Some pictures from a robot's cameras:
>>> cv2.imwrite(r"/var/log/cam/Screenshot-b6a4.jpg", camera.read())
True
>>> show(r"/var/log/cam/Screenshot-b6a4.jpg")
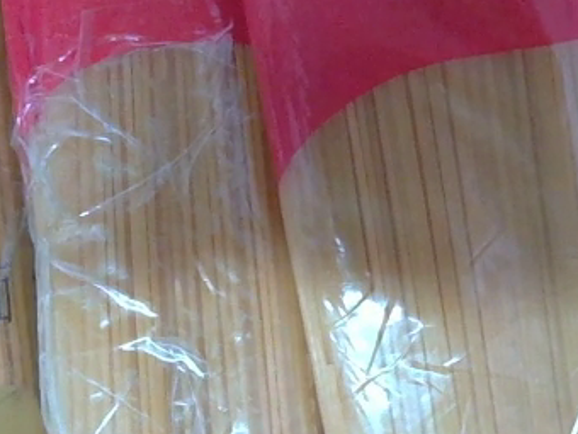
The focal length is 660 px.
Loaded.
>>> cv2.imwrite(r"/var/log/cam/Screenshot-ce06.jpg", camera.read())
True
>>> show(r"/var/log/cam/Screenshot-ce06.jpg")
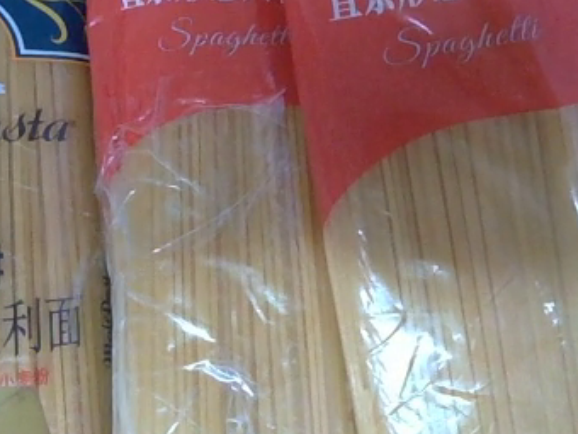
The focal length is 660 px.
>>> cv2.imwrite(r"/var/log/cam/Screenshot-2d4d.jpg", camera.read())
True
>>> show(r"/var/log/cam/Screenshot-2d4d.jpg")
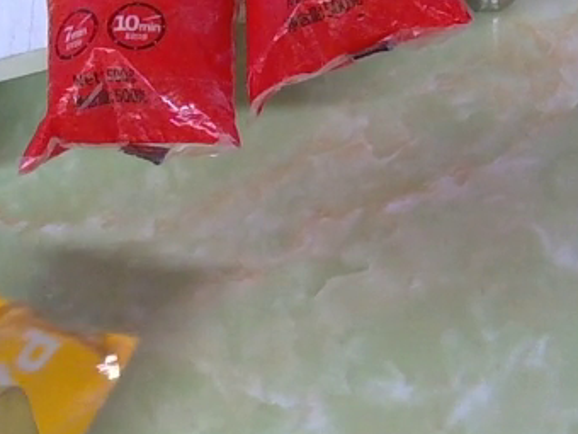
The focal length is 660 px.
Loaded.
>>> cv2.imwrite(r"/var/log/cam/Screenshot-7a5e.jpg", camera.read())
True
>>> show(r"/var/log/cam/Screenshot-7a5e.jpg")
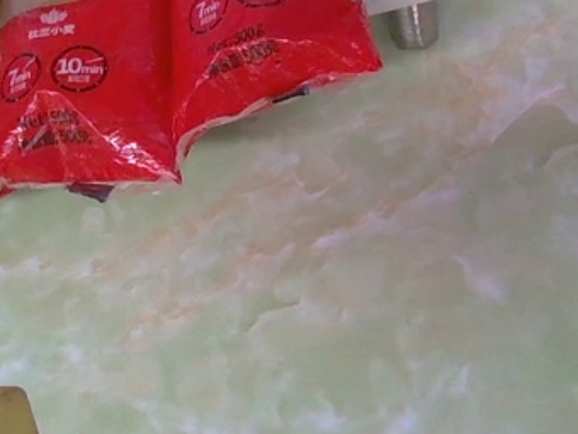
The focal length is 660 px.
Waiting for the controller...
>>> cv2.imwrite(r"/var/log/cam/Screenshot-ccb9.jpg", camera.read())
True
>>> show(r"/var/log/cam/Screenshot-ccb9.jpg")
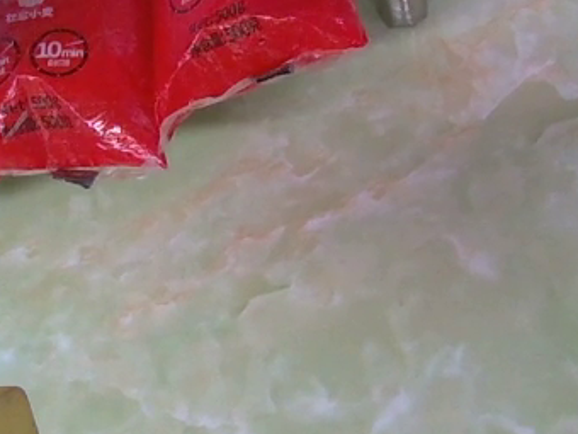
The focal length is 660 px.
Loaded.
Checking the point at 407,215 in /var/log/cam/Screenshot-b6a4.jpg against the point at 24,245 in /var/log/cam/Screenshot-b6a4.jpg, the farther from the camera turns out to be the point at 24,245 in /var/log/cam/Screenshot-b6a4.jpg.
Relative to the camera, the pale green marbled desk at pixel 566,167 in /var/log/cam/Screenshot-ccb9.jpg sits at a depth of 285 mm.
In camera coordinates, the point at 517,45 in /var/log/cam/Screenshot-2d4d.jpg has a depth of 306 mm.
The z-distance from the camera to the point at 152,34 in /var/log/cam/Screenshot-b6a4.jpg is 153 mm.
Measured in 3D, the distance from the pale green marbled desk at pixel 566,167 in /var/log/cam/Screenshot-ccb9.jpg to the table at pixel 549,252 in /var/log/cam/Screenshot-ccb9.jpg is 40 mm.
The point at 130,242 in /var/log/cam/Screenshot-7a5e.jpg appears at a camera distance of 341 mm.
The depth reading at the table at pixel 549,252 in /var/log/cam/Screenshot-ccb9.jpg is 277 mm.
